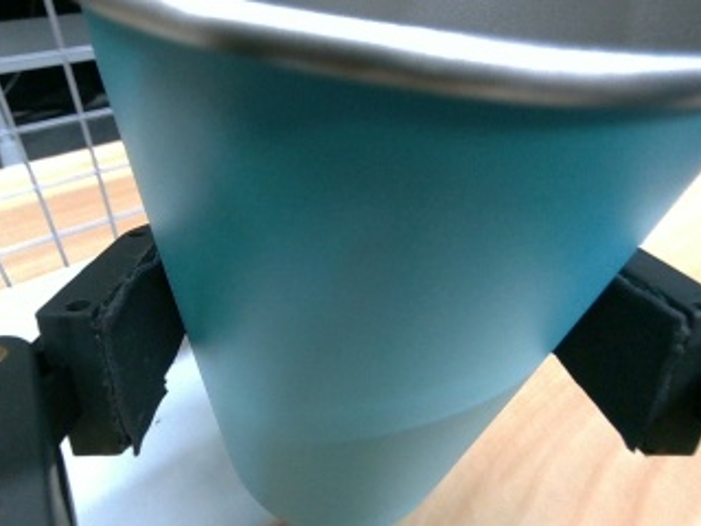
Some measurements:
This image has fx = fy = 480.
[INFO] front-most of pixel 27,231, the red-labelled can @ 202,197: Red-labelled can not found
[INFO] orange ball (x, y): Can't see any orange ball
[INFO] pixel of the teal cup: 393,286
[INFO] measured depth of pixel 301,410: 72 millimeters
[INFO] measured depth of pixel 178,386: 191 millimeters
